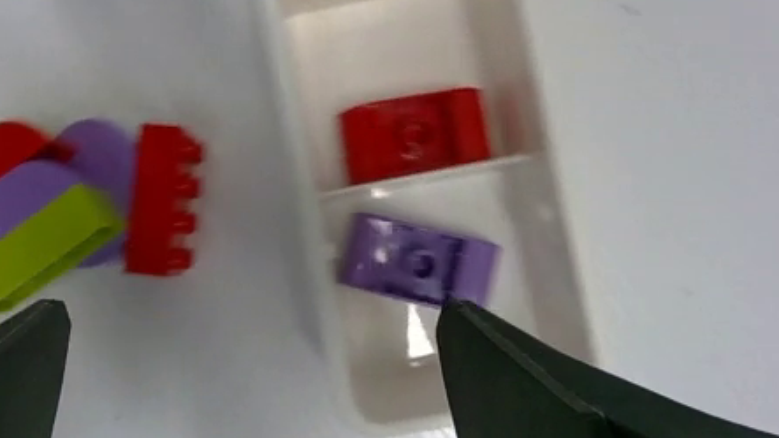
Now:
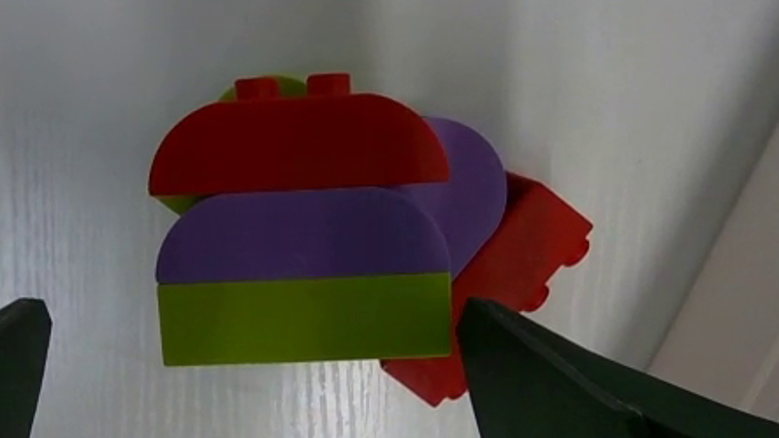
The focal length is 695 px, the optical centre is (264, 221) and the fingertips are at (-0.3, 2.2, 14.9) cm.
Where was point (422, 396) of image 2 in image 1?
[153, 274]
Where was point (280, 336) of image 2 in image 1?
[13, 270]
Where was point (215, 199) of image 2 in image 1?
out of view
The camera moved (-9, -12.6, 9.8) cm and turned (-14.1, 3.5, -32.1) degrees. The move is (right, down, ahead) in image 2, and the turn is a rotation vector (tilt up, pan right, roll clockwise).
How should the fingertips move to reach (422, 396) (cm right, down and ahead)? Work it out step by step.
Match in image 1: (153, 274)
Lens distortion: small
Without the rotation = (153, 274) rotated by (14.1, -3.5, 32.1) degrees = (144, 28)
Parallax in y = 28 − 396 = -368 px
Pixels from centre = 28 − 221 = -193 px
Depth = (focal length × move down − pixels from centre × move ahead) ÷ parallax = (695 × (-12.6) − (-193) × 9.8) ÷ (-368) = (-8757 − (-1891.4)) ÷ (-368) = -6865.6 ÷ (-368) = 18.7 cm
Right of the camera = (x − centre x) × depth ÷ focal length = (422 − 264) × 18.7 ÷ 695 = 4.3 cm
Down from the camera = (y − centre y) × depth ÷ focal length = (396 − 221) × 18.7 ÷ 695 = 4.7 cm
From the fingertips = (right, down, depth) − fingertips = (4.3, 4.7, 18.7) − (-0.3, 2.2, 14.9) = (4.6, 2.5, 3.8) cm
Between the fingers? no
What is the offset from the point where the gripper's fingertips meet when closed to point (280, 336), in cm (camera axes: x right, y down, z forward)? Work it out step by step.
Match in image 1: (13, 270)
Lens distortion: small
Without the rotation = (13, 270) rotated by (14.1, -3.5, 32.1) degrees = (17, -58)
Parallax in y = -58 − 336 = -394 px
Pixels from centre = -58 − 221 = -279 px
Depth = (focal length × move down − pixels from centre × move ahead) ÷ parallax = (695 × (-12.6) − (-279) × 9.8) ÷ (-394) = (-8757 − (-2734.2)) ÷ (-394) = -6022.8 ÷ (-394) = 15.3 cm
Right of the camera = (x − centre x) × depth ÷ focal length = (280 − 264) × 15.3 ÷ 695 = 0.4 cm
Down from the camera = (y − centre y) × depth ÷ focal length = (336 − 221) × 15.3 ÷ 695 = 2.5 cm
From the fingertips = (right, down, depth) − fingertips = (0.4, 2.5, 15.3) − (-0.3, 2.2, 14.9) = (0.7, 0.3, 0.4) cm
Between the fingers? yes
